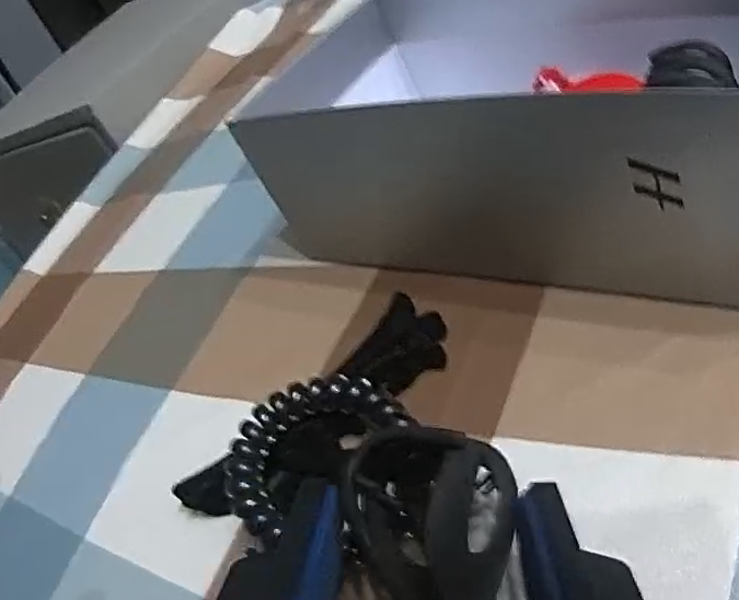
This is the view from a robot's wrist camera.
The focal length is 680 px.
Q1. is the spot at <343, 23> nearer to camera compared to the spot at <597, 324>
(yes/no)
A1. No.

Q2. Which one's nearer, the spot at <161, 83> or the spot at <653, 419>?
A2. The spot at <653, 419>.

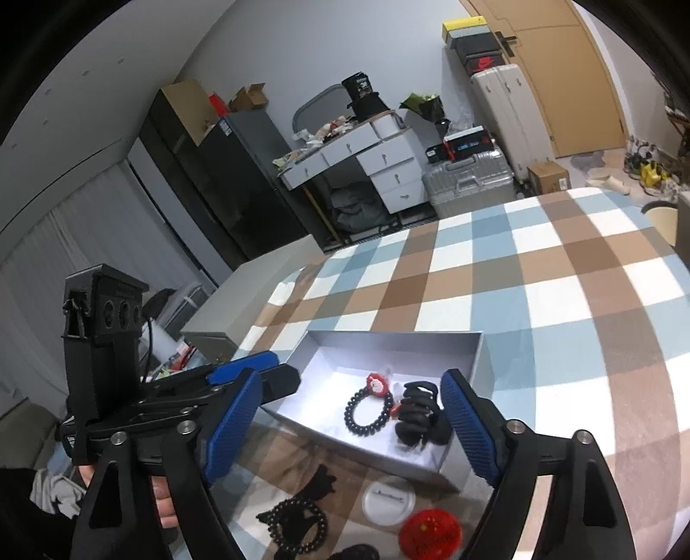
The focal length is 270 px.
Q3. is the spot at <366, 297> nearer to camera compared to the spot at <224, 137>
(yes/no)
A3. Yes.

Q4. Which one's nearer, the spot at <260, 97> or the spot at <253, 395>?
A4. The spot at <253, 395>.

